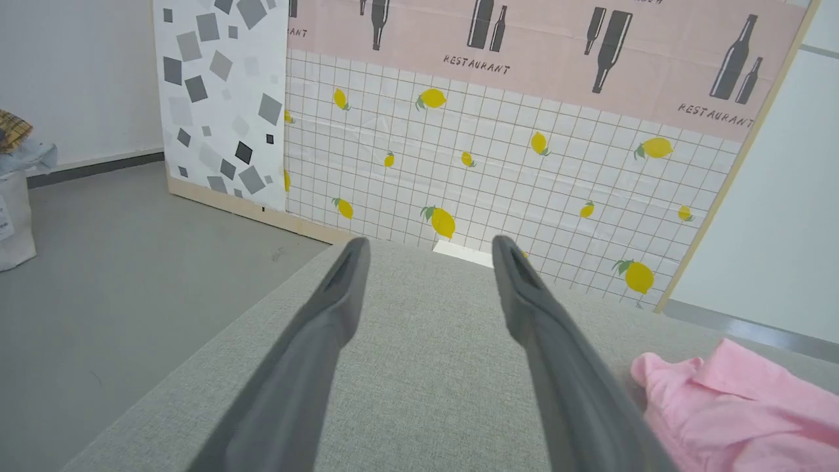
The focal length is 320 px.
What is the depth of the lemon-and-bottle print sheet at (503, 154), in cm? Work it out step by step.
Real size ≈ 127.3 cm
Edges: (285, 154), (737, 154)
Apparent size = 737 - 285 = 452 px
Distance from the camera = focal length * real size / apparent size = 320 * 127.3 / 452 = 90.1 cm
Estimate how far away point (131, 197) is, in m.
1.276
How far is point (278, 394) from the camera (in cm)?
6.0
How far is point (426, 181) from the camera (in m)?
0.986
